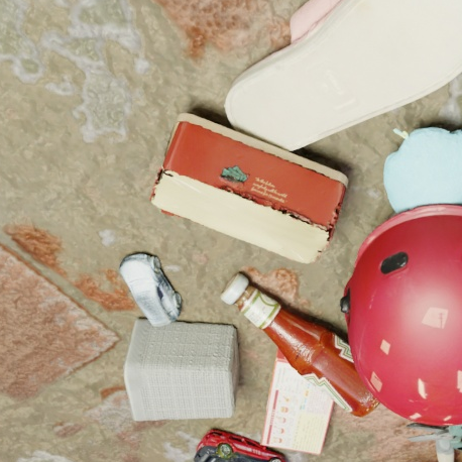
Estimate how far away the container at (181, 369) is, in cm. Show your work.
Edge pixels: (123, 369), (238, 369)
Physical span ~ 12.9 cm
Span in the image = 238 - 123 = 115 px
Focal length ~ 930 px
Distance from the camera = focal length * physical span / span in the image = 930 * 12.9 / 115 = 104.3 cm
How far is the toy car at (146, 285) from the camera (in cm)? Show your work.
Edge pixels: (131, 253), (171, 323)
Physical span ~ 8.6 cm
Span in the image = sqrt((171 - 131)**2 + (323 - 253)**2) = 81 px
Distance from the camera = focal length * physical span / span in the image = 930 * 8.6 / 81 = 98.7 cm
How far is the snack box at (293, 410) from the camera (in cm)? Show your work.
Edge pixels: (280, 352), (262, 443)
Physical span ~ 11.0 cm
Span in the image = sqrt((280 - 262)**2 + (443 - 352)**2) = 93 px
Distance from the camera = focal length * physical span / span in the image = 930 * 11.0 / 93 = 110.0 cm
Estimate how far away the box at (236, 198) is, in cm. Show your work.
Edge pixels: (164, 158), (336, 221)
Physical span ~ 17.0 cm
Span in the image = sqrt((336 - 164)**2 + (221 - 158)**2) = 183 px
Distance from the camera = focal length * physical span / span in the image = 930 * 17.0 / 183 = 86.4 cm
